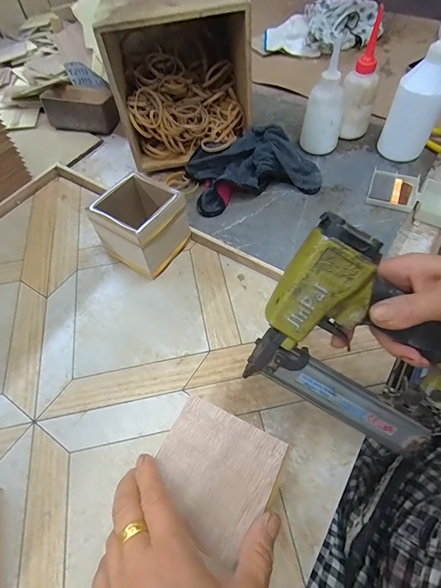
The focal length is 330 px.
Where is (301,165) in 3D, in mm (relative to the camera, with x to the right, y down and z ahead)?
(128, -202, 515)

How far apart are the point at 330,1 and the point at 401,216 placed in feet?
1.891

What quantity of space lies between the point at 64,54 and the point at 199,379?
0.761m

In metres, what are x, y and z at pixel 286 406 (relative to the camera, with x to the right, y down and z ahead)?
(0.071, 0.120, 0.350)

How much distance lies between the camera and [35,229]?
0.508m

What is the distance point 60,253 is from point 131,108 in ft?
0.811

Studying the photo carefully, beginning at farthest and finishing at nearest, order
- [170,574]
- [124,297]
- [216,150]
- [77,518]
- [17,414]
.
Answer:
[216,150], [124,297], [17,414], [77,518], [170,574]

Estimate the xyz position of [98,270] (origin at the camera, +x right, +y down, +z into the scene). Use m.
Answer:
(-0.171, -0.033, 0.460)

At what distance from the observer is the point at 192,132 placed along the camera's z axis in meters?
0.533

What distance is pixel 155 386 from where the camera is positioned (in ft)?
1.207

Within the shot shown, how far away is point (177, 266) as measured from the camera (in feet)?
1.498

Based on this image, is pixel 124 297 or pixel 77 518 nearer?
pixel 77 518

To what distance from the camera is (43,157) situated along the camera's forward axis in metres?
0.607

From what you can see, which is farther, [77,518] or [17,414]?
[17,414]

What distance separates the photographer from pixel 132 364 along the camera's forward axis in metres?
0.383

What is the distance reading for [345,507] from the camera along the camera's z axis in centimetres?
38.8

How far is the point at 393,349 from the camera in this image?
264 mm

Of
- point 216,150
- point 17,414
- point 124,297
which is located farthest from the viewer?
point 216,150

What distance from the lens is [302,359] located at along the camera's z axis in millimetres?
279

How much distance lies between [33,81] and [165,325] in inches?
27.72

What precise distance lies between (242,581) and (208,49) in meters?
0.663

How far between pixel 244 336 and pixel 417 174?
0.382 meters

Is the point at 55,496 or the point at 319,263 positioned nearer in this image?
the point at 319,263
